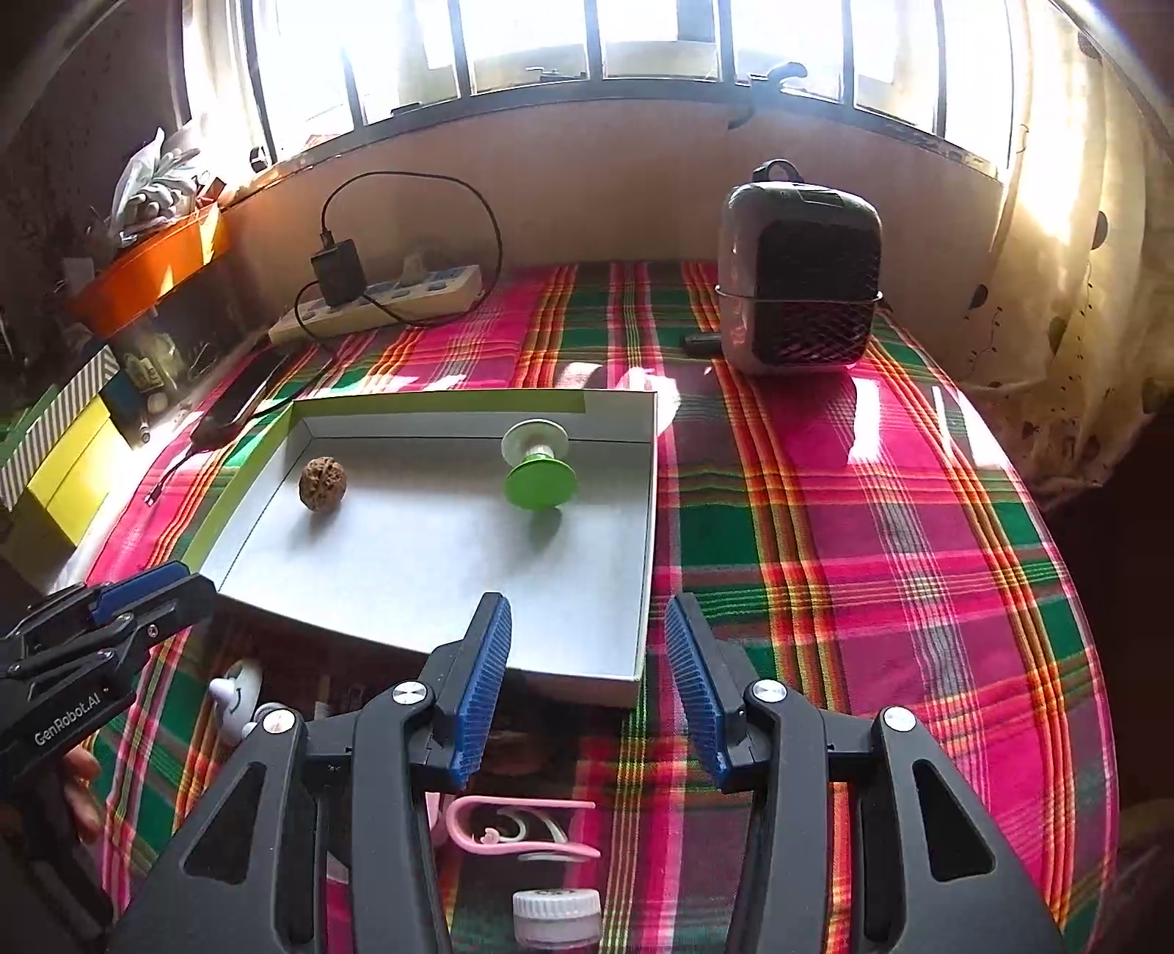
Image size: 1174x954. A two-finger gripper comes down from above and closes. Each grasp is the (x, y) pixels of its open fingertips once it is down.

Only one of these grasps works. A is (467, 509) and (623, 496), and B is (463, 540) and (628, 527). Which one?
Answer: A

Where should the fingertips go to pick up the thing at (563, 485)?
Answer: [[481, 512], [607, 489]]

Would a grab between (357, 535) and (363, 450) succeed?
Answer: No

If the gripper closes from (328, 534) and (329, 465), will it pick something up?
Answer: Yes

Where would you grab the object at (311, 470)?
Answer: [[322, 542], [343, 455]]

